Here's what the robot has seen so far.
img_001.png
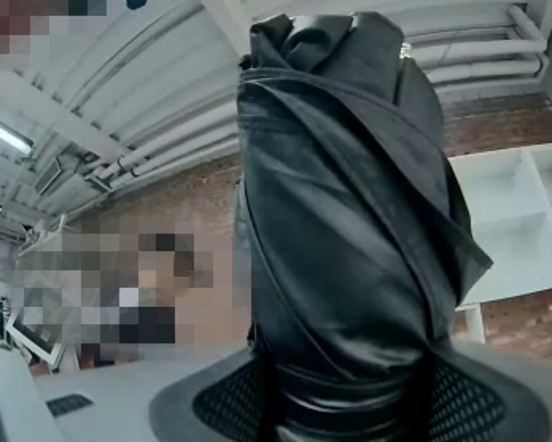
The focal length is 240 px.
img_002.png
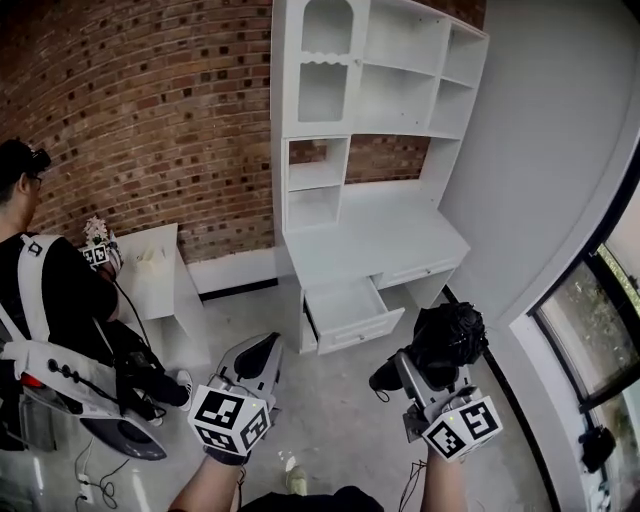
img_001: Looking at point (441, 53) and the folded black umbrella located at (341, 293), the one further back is point (441, 53).
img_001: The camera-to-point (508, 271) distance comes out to 76.0 cm.
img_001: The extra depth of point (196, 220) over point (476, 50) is 120.2 cm.
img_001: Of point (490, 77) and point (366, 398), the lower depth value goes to point (366, 398).
